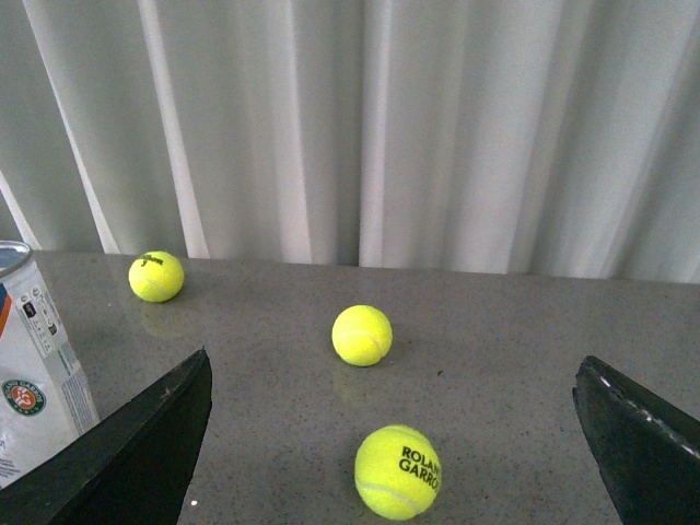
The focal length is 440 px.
To aim the arm at the can, jog it 8.3 in to the left and 6.0 in down.
The along-axis distance from the fingertips to the can works out to 5.0 in.
